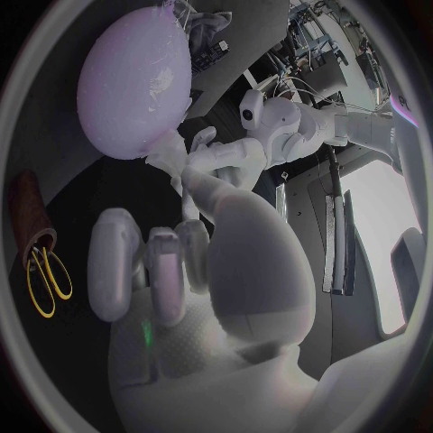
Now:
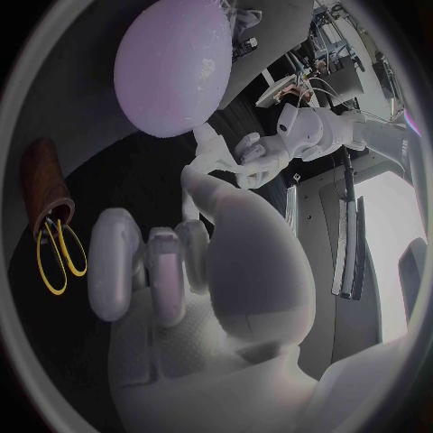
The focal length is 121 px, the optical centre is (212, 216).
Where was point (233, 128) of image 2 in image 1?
[218, 134]
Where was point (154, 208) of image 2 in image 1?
[140, 222]
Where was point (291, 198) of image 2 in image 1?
[280, 196]
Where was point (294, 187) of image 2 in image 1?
[283, 185]
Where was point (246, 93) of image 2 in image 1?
[231, 96]
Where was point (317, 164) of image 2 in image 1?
[302, 162]
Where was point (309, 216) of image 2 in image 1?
[299, 212]
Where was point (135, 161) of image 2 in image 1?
[119, 176]
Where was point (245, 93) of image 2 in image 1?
[230, 96]
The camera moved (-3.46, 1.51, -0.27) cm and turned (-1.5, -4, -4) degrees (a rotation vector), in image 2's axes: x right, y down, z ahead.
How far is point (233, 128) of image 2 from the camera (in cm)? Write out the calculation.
Same point in image 1: (218, 134)
Lens distortion: too large to triangulate
Estimated depth ≈ 130.1 cm
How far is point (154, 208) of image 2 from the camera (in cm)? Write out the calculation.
Same point in image 1: (140, 222)
Lens distortion: too large to triangulate
Estimated depth ≈ 60.6 cm
